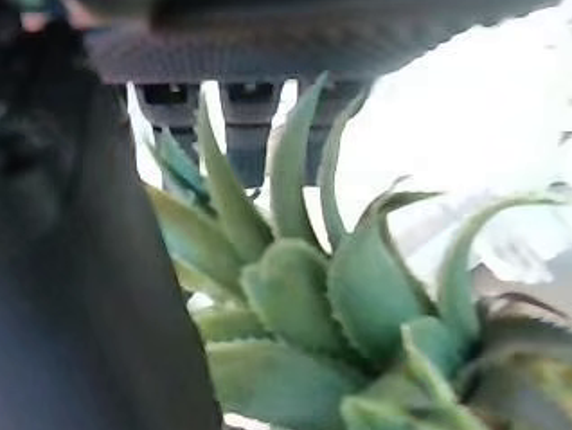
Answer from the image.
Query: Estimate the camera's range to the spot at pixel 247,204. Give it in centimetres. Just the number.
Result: 13.0
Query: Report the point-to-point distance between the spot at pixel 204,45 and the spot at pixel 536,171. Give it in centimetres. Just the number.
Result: 46.7
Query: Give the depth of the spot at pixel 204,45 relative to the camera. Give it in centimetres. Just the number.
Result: 6.8
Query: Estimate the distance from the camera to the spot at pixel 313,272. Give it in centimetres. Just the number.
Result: 12.8
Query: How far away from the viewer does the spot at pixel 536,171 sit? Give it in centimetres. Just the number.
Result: 48.4
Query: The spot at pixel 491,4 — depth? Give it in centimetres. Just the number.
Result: 6.2
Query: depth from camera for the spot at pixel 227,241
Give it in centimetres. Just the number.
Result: 12.8
